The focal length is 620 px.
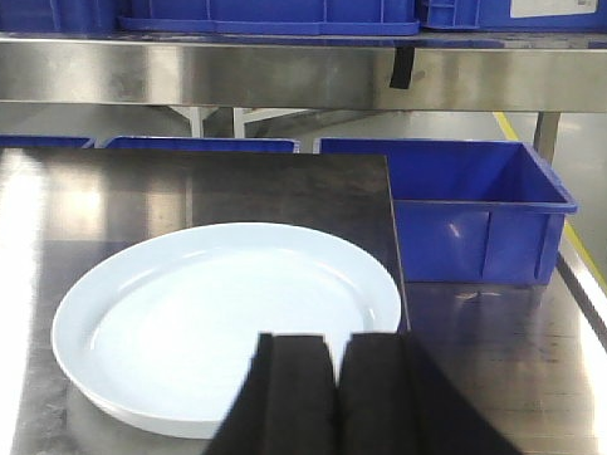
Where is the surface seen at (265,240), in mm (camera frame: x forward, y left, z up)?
(422, 25, -9)

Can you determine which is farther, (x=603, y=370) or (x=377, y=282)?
(x=603, y=370)

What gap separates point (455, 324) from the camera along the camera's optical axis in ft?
3.372

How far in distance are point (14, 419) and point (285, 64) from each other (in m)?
0.380

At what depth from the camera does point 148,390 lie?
12.28 inches

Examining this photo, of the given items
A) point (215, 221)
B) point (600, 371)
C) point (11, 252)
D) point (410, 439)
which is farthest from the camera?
point (600, 371)

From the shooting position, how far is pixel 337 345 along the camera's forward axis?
0.338 m

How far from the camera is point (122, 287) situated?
0.382 meters

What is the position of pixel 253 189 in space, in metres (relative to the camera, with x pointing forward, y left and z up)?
(0.539, 0.043, 0.034)

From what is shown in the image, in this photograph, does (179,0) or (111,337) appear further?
(179,0)

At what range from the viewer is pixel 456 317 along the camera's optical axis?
1048mm

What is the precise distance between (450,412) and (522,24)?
2.472 feet

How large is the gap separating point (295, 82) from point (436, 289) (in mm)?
647

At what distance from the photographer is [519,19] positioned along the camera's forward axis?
0.745m

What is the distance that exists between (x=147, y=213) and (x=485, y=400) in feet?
1.959

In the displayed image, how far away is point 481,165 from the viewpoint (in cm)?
116.3

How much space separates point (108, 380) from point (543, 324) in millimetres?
858

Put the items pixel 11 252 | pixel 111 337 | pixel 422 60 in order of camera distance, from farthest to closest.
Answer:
pixel 422 60
pixel 11 252
pixel 111 337

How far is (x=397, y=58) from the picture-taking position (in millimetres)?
561

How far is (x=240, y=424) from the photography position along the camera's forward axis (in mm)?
93

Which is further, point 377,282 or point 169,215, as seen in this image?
point 169,215

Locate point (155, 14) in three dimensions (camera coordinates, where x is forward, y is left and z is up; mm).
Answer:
(766, 180, 261)

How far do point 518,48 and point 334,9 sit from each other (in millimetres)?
270
